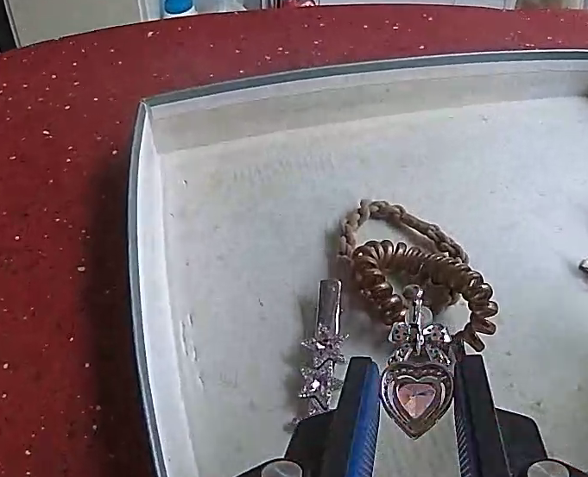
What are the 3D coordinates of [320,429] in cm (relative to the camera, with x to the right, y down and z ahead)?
(0.4, 3.5, 9.3)

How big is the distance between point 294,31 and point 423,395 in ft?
0.963

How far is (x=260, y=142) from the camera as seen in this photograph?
0.271 metres

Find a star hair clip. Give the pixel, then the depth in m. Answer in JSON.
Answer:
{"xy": [323, 345], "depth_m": 0.196}

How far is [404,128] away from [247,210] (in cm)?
9.6

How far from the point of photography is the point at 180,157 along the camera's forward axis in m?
0.268

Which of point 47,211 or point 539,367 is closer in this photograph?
point 539,367

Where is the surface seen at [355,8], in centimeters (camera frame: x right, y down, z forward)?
(3.9, -17.1, 36.9)

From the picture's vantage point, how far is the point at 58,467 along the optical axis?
6.97 inches

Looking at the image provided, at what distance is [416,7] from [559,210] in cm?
21.7

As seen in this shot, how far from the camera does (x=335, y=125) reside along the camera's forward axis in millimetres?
276

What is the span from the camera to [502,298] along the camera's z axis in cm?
20.6

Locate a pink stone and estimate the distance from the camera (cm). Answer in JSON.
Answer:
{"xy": [414, 394], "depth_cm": 11.9}

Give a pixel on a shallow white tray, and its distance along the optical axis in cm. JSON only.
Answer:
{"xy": [205, 181], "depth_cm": 25.7}

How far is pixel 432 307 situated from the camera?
19.8 centimetres

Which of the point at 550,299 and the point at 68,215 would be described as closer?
the point at 550,299

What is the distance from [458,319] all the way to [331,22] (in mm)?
245

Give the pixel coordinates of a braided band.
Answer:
(376, 218)

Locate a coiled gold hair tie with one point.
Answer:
(412, 272)

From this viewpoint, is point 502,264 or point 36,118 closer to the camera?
point 502,264

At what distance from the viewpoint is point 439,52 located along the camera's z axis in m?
0.331

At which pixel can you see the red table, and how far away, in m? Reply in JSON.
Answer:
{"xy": [7, 300], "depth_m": 0.224}

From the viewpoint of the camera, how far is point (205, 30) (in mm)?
353
